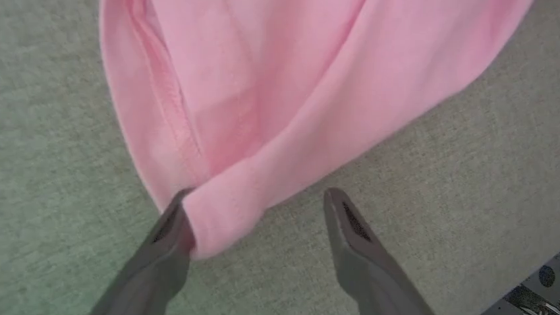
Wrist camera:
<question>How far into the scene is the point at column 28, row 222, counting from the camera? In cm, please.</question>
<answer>about 8.7 centimetres</answer>
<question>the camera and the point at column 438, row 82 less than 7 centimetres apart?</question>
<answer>no</answer>
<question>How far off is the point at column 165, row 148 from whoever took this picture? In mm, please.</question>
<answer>about 95 millimetres</answer>
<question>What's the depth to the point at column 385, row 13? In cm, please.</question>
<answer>about 10.2 centimetres</answer>
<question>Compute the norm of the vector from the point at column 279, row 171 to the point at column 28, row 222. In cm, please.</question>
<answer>about 7.1 centimetres</answer>
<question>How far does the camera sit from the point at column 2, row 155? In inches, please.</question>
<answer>about 3.4 inches</answer>
